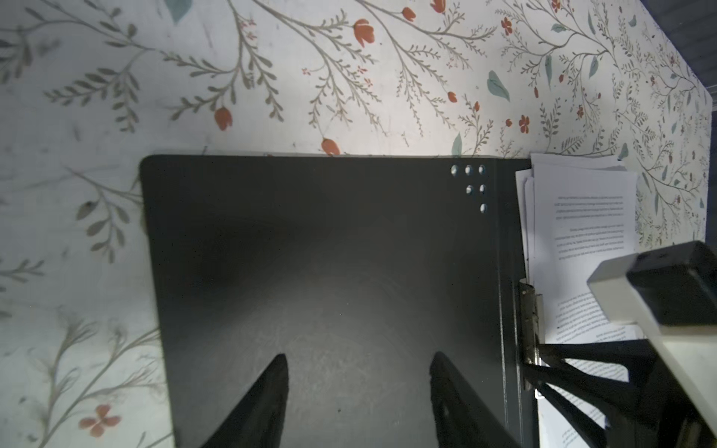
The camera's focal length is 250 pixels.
To be level with the black cover at x=344, y=263, the gripper must still advance 2.6 in.
